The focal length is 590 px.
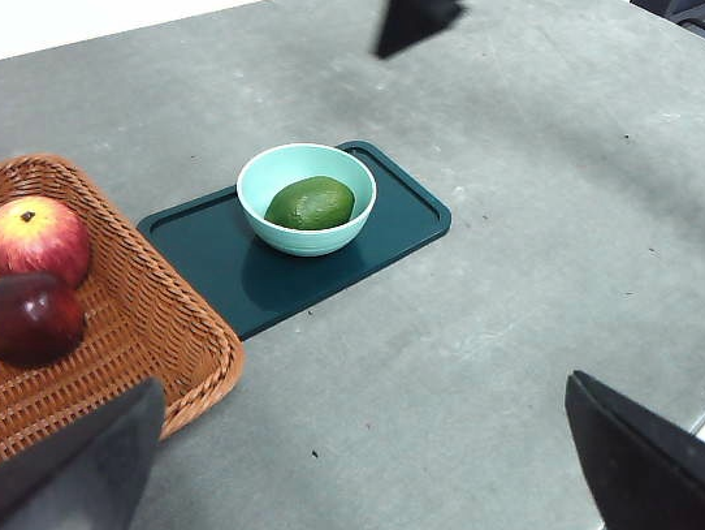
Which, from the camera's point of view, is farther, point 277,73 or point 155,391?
point 277,73

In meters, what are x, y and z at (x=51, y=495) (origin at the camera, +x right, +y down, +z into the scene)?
(-0.044, 0.033, 0.088)

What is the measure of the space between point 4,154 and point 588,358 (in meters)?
0.58

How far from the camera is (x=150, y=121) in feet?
2.12

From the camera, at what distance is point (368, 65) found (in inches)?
30.30

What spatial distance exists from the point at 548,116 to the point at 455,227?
0.828 feet

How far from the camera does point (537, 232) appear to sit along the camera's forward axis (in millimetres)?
580

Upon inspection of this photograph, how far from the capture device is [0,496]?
8.1cm

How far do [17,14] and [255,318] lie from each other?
49.3 centimetres

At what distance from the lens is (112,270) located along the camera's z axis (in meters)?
0.46

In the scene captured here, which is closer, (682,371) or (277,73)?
(682,371)

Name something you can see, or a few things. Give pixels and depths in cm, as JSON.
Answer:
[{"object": "avocado", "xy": [311, 202], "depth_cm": 50.6}, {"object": "teal bowl", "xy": [258, 180], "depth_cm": 53.0}, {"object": "grey tabletop", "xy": [500, 328], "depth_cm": 49.5}, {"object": "wicker basket", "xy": [148, 328], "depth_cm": 44.0}, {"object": "dark tray", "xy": [390, 220], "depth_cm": 56.9}, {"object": "dark maroon fruit", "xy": [27, 317], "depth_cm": 39.1}]

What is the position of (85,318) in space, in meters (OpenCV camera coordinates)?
(-0.201, 0.040, 0.454)

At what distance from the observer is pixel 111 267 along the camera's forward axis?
0.46 m

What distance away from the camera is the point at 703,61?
85.9cm

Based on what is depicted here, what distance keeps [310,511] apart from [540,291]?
27.7cm

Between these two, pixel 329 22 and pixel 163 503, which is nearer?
pixel 163 503

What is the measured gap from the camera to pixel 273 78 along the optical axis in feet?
2.39
